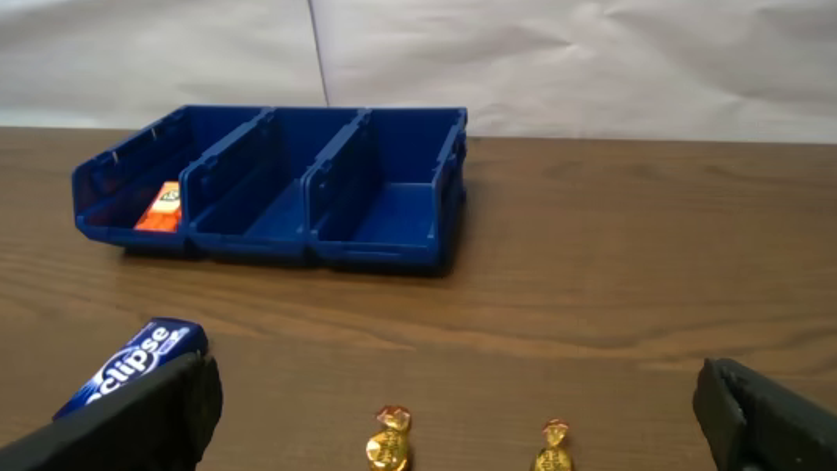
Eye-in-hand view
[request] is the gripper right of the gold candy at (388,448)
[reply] yep
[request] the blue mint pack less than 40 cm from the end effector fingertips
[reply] yep
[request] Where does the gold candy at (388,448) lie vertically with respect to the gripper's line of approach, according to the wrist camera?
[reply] 15.9 cm down
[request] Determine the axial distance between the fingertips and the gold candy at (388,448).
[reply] 9.5 cm
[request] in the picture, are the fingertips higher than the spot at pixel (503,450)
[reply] yep
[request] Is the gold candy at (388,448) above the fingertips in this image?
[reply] nope
